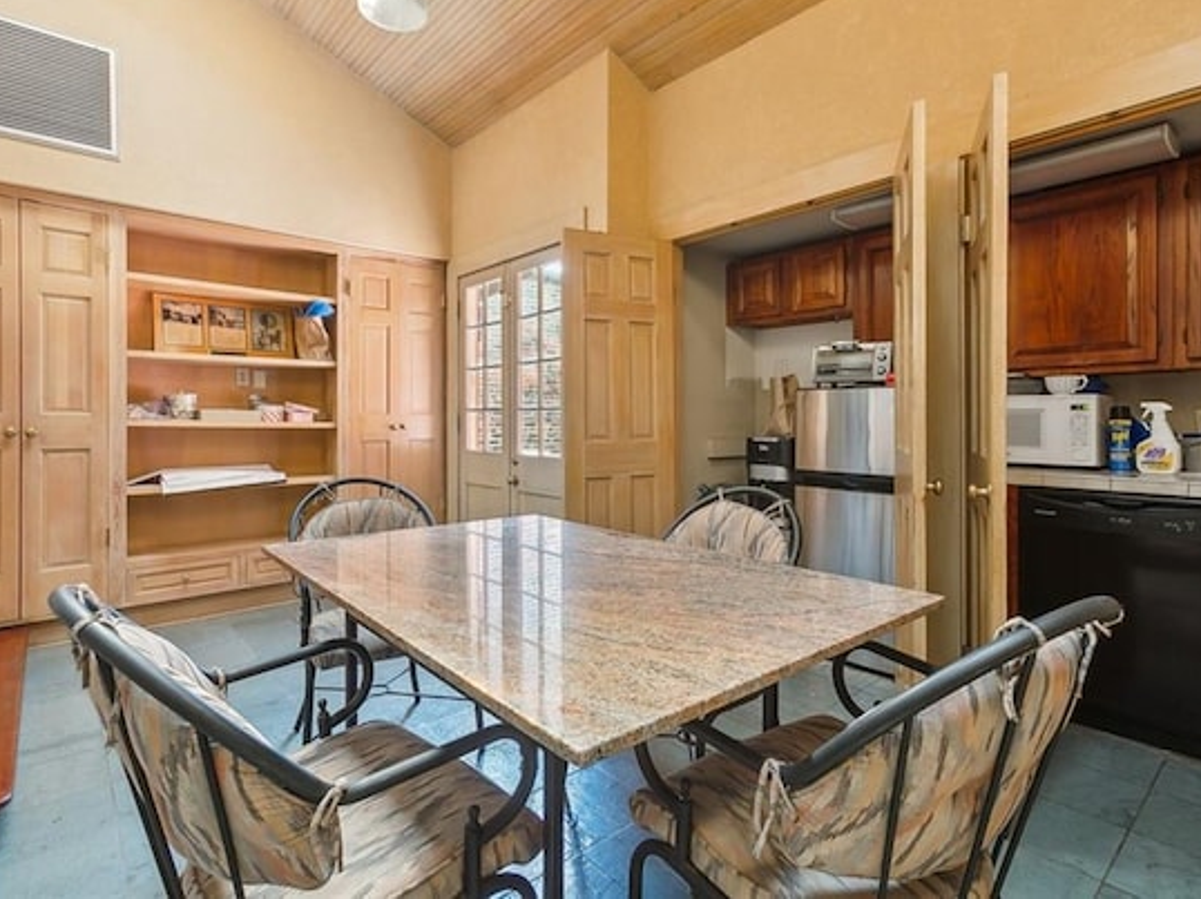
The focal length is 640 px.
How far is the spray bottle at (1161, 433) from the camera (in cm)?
252.5
